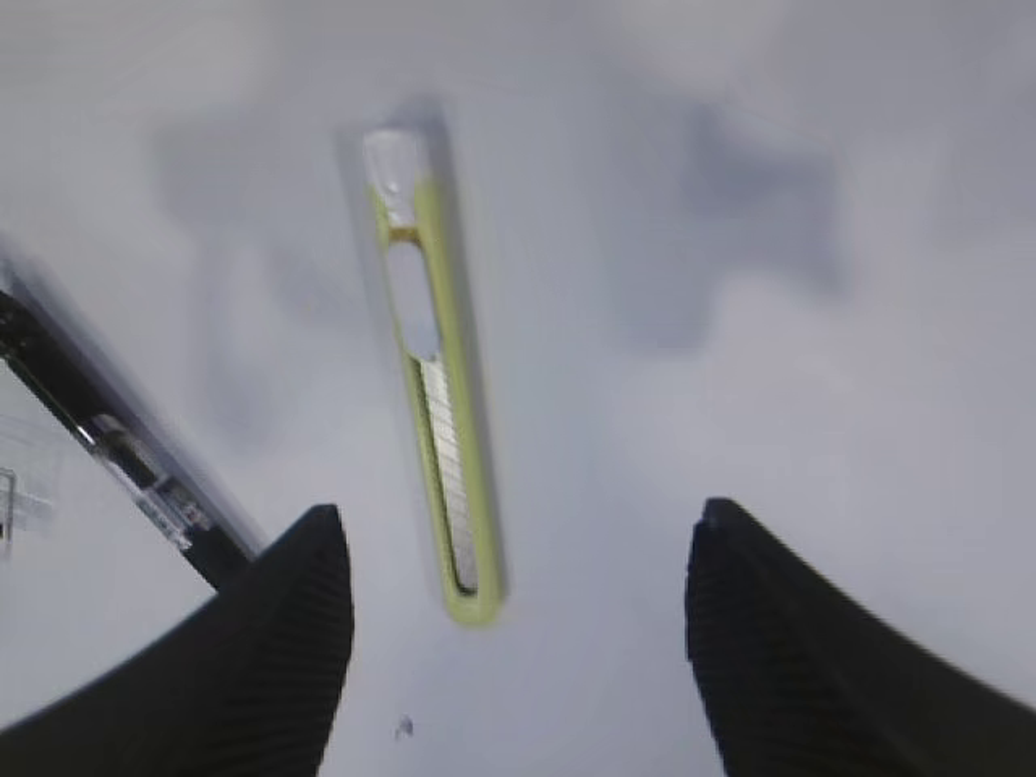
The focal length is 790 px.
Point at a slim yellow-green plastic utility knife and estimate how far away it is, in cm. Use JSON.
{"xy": [408, 209], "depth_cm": 18.1}
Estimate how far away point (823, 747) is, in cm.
7.3
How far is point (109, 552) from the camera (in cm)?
24.0
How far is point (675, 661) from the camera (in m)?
0.212
